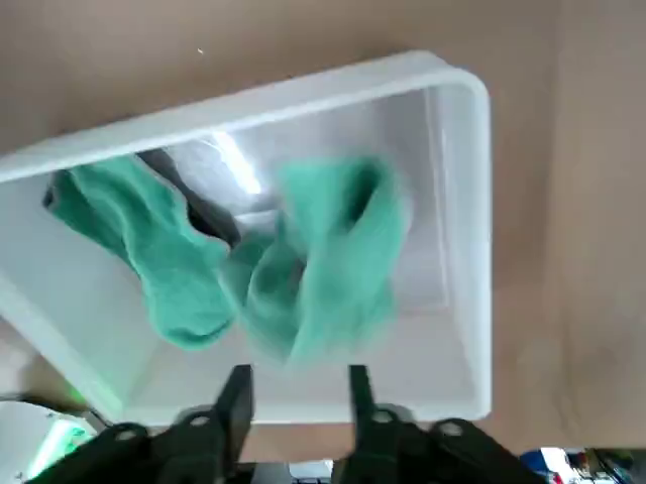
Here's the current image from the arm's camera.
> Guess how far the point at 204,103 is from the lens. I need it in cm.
Close to 26.1 centimetres.
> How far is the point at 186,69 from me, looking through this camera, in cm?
25.4 centimetres or so.
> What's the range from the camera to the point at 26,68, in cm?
About 26.5 centimetres from the camera.
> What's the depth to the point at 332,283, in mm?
It's 265 millimetres away.
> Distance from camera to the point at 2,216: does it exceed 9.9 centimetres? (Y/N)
Y.
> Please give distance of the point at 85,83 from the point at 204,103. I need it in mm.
It comes to 86 millimetres.
